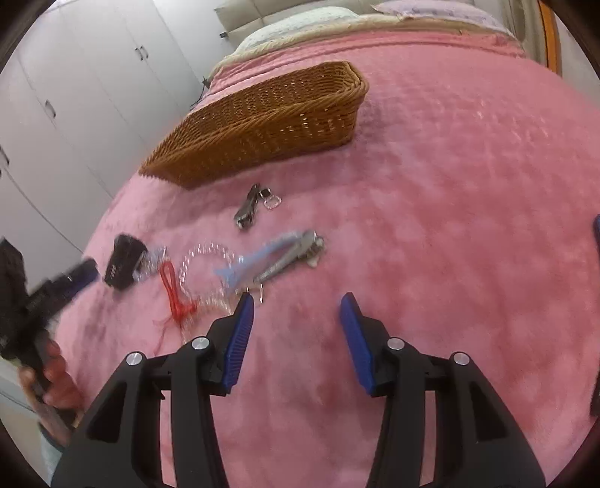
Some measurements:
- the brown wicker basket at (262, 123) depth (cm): 18.0
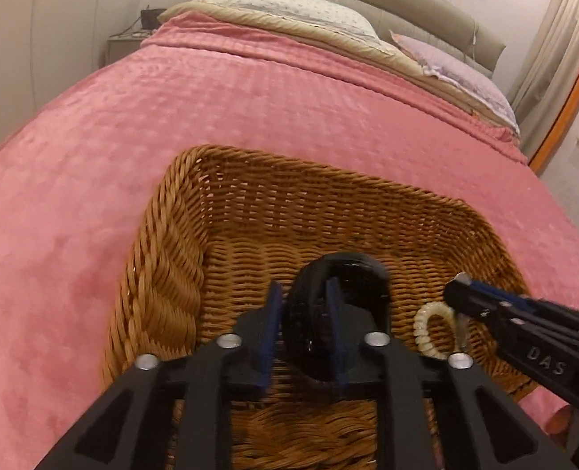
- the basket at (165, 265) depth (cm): 12.2
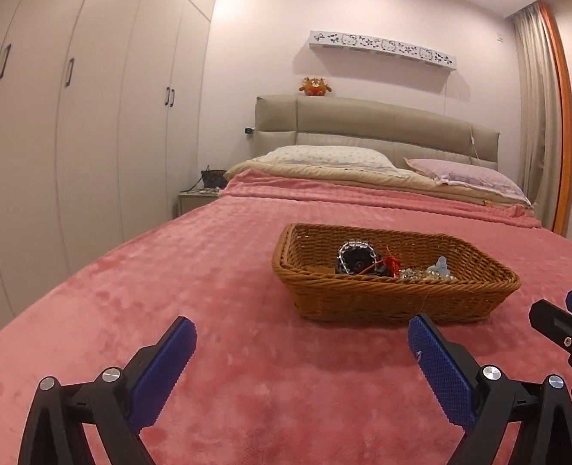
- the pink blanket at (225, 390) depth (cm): 16.8
